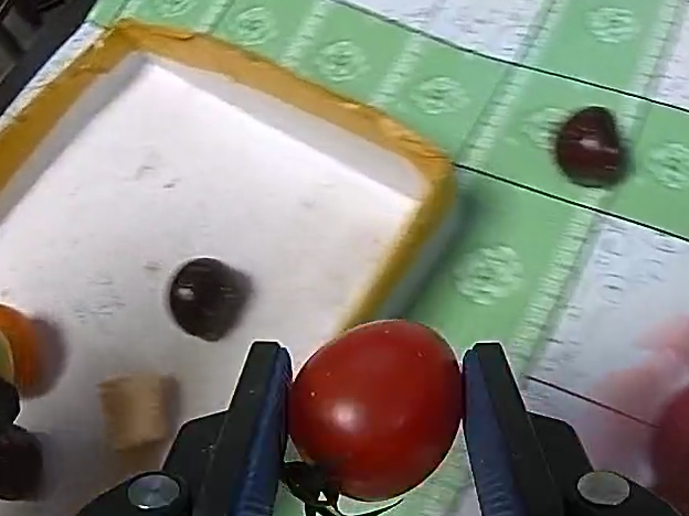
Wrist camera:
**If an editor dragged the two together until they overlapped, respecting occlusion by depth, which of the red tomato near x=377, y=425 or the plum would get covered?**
the plum

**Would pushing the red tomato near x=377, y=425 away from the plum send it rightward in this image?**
no

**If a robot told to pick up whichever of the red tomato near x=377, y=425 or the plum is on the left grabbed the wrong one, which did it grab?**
the plum

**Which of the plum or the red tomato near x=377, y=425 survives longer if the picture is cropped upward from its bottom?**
the plum

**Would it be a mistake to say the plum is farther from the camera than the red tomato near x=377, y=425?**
no

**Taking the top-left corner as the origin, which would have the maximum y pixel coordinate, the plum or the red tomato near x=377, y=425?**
the red tomato

